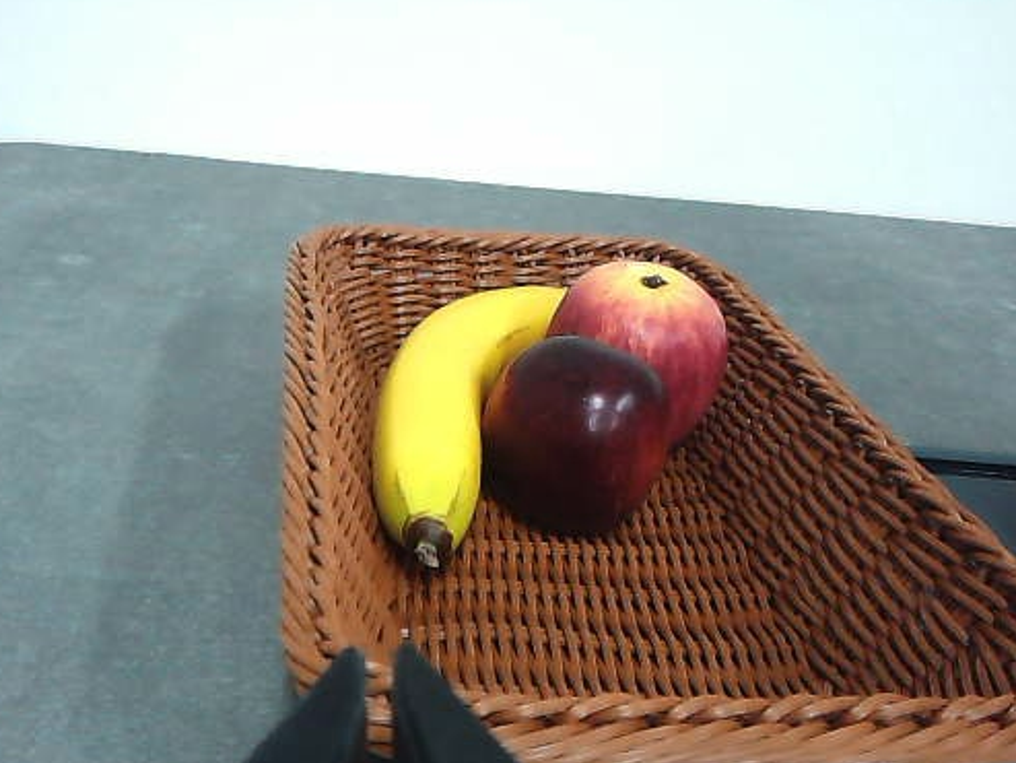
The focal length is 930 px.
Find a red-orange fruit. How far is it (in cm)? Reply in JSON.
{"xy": [650, 324], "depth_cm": 34.5}
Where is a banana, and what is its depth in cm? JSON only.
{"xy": [439, 407], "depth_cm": 32.1}
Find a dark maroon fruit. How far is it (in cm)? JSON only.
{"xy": [576, 432], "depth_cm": 30.6}
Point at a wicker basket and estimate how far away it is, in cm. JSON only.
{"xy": [322, 551], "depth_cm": 23.3}
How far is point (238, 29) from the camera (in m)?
0.671
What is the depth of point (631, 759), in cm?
19.5
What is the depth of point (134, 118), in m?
0.702
